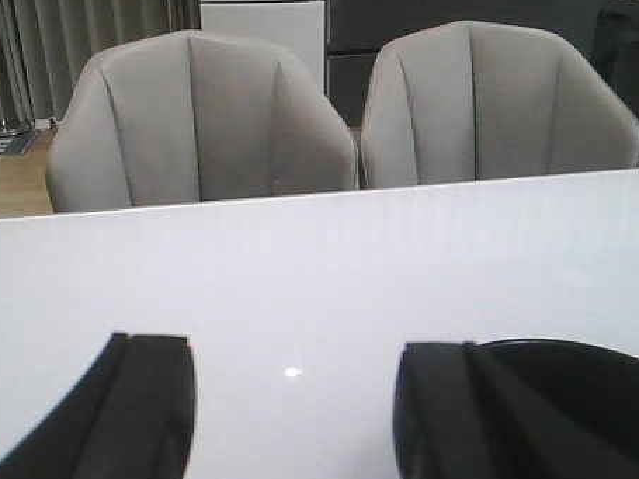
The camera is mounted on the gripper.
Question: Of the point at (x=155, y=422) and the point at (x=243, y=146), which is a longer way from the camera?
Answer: The point at (x=243, y=146), I'd say.

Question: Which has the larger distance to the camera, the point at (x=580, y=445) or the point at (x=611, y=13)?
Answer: The point at (x=611, y=13) is deeper.

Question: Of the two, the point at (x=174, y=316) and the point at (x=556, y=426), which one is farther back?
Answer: Looks like the point at (x=174, y=316).

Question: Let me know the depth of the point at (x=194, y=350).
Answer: Depth: 59.6 cm.

